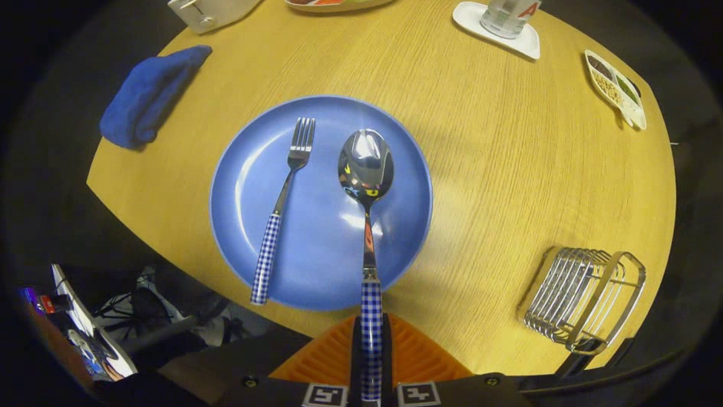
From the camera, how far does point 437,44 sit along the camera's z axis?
9.85 inches

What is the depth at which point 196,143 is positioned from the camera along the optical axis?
0.26m

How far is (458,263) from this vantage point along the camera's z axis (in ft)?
0.70

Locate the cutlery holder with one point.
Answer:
(583,299)

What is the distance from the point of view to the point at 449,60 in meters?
0.24

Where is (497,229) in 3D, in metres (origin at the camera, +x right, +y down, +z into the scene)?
(0.130, 0.027, 0.215)

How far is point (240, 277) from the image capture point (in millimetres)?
203

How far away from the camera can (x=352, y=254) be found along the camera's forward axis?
0.22 meters

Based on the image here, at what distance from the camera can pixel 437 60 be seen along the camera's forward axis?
24.6 centimetres

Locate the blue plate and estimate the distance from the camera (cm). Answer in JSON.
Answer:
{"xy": [245, 186], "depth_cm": 23.0}

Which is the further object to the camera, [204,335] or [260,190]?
[204,335]

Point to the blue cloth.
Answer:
[150, 96]

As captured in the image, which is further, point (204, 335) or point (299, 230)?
point (204, 335)

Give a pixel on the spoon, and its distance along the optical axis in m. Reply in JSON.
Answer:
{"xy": [365, 163], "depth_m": 0.183}

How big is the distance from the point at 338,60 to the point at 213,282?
32.5 centimetres

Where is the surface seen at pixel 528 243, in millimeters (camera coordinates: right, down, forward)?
(167, 44, 210)

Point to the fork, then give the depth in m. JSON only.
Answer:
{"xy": [298, 151], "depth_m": 0.229}

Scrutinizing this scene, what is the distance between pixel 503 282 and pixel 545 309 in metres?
0.06

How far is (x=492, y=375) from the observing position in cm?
5.7

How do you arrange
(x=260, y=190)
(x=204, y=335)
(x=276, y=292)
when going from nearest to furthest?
(x=276, y=292) → (x=260, y=190) → (x=204, y=335)

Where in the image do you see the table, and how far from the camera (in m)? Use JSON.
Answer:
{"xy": [490, 163], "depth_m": 0.225}

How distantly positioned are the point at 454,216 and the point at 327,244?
4.73 inches

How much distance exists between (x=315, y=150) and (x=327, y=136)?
0.065 feet
